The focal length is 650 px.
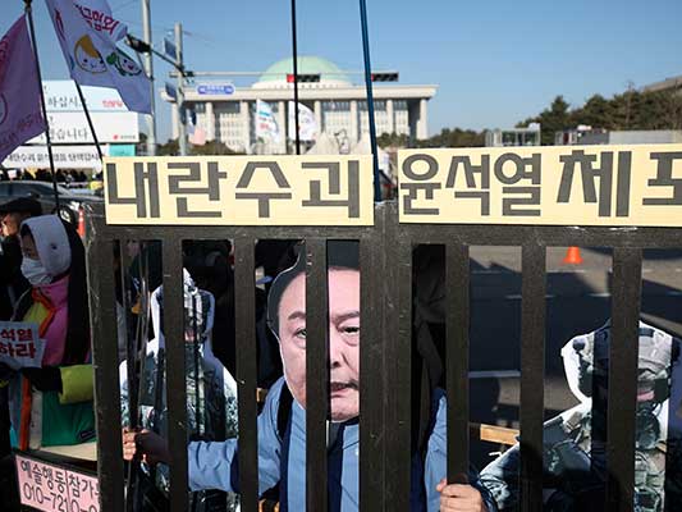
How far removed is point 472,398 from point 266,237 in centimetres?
396

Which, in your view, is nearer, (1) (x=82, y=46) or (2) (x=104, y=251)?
(2) (x=104, y=251)

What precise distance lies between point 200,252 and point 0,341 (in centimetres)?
156

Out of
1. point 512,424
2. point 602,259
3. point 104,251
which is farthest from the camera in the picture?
point 602,259

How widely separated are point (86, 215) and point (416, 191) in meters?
0.71

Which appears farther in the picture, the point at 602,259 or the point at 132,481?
the point at 602,259

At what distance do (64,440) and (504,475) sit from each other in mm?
1865

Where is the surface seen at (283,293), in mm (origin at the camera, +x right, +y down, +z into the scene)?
(-136, 90, 1555)

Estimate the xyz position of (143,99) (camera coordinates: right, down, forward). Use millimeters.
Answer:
(-1222, -973, 4083)

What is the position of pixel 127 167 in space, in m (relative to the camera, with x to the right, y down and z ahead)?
(-0.44, -0.18, 1.35)

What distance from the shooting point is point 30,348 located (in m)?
2.55

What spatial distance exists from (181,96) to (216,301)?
75.7 feet

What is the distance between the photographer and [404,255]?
122 cm

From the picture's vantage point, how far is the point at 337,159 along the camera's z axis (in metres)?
1.24

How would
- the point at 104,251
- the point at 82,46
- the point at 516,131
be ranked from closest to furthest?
the point at 104,251 → the point at 82,46 → the point at 516,131

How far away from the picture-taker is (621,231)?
111 cm

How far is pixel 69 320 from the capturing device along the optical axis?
2729 millimetres

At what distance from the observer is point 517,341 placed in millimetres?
6485

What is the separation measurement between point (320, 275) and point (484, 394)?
406cm

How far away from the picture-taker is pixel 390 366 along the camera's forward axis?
1.26 metres

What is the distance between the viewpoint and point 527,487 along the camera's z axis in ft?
4.01

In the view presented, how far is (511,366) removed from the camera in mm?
5721

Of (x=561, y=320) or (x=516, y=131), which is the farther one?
(x=516, y=131)
